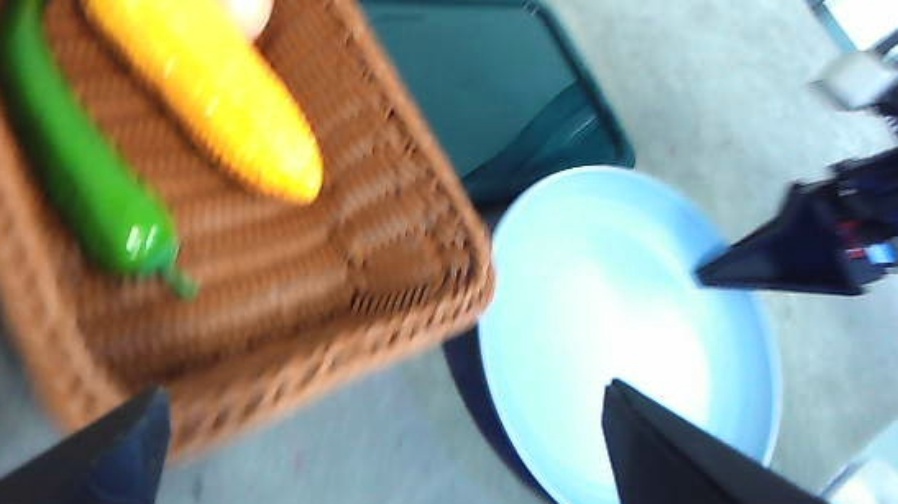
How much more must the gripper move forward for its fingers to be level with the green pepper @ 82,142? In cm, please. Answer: 17.3 cm.
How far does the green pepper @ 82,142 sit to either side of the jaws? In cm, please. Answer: Left: 11.8 cm.
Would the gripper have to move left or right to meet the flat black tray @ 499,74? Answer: Right.
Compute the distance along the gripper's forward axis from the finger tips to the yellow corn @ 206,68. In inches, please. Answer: 8.5 in.
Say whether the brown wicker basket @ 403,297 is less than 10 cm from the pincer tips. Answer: Nope.
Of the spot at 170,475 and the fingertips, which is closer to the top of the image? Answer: The fingertips.
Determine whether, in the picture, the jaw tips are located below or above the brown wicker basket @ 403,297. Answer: Below.
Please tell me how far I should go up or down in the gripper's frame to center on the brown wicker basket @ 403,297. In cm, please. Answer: Down: 8.0 cm.
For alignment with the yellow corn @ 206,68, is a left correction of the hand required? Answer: Yep.
